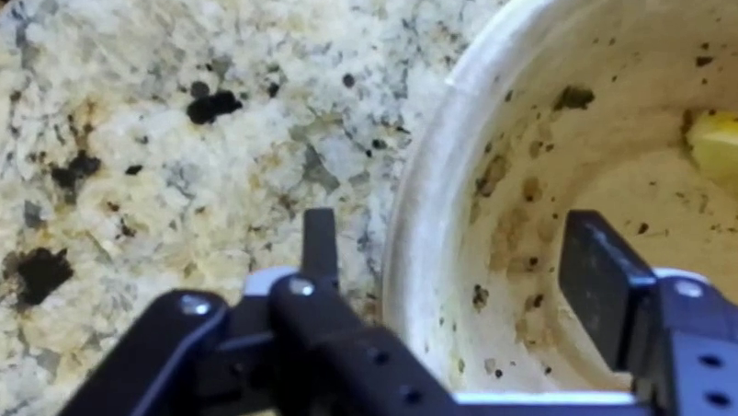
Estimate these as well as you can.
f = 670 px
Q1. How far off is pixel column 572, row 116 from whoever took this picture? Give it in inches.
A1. 8.7 inches.

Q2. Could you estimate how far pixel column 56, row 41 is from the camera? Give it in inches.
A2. 8.4 inches.

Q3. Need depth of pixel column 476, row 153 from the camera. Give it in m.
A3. 0.175 meters.

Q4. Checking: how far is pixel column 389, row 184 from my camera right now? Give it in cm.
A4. 22.8 centimeters.

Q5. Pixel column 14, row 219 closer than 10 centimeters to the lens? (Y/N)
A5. N.

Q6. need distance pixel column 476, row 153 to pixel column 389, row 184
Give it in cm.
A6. 5.8 centimeters.

